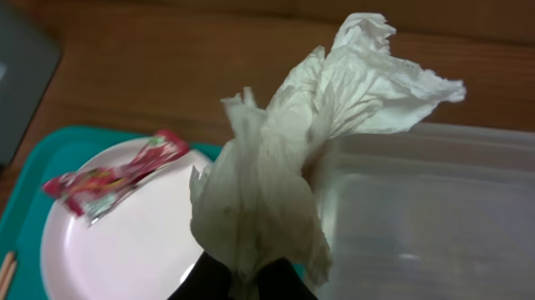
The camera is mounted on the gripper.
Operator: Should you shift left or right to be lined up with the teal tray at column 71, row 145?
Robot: Left, that's it.
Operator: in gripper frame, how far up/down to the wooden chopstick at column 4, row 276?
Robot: The gripper's vertical error to the wooden chopstick at column 4, row 276, expressed in its own frame, is 17.2 cm down.
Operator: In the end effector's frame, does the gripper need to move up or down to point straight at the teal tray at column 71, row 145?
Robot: To aim directly at the teal tray at column 71, row 145, the end effector must shift, in its own frame, down.
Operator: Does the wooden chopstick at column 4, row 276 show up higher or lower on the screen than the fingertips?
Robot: The wooden chopstick at column 4, row 276 is lower in the photo.
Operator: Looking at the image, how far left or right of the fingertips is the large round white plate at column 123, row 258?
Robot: 11.7 cm left to line up with the large round white plate at column 123, row 258.
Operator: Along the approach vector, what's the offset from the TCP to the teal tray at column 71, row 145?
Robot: 22.6 cm ahead.
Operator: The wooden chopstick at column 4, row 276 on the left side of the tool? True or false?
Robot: True.
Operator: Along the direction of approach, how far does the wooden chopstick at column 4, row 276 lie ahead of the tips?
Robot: Roughly 12.8 cm ahead of the tips.
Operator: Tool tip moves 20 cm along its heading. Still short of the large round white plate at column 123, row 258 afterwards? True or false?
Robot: False.
